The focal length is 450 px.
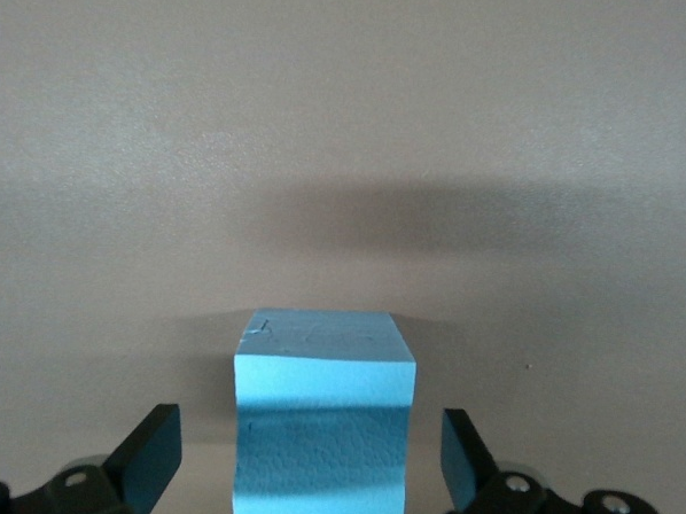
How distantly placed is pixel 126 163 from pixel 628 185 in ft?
0.720

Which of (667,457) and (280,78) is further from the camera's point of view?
(667,457)

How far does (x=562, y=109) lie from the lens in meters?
0.193

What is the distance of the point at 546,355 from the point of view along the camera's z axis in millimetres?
210

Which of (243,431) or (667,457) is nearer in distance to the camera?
(243,431)

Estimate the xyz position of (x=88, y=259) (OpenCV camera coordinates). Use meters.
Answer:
(-0.110, 0.001, 0.190)

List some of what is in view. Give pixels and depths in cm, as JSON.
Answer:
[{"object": "block", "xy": [322, 428], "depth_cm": 14.5}]

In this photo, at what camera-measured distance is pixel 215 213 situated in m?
0.191

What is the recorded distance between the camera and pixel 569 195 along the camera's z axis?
0.654ft

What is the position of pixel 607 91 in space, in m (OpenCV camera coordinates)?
(0.115, -0.072, 0.193)

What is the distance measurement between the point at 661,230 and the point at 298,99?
0.174 meters

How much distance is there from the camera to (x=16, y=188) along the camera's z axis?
18.4 cm

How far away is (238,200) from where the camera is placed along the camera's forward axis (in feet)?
0.625

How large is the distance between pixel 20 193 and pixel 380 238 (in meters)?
0.154

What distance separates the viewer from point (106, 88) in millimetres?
181

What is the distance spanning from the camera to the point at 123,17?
177 mm

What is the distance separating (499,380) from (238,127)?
0.165 metres

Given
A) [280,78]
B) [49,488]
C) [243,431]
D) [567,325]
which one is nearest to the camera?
[49,488]
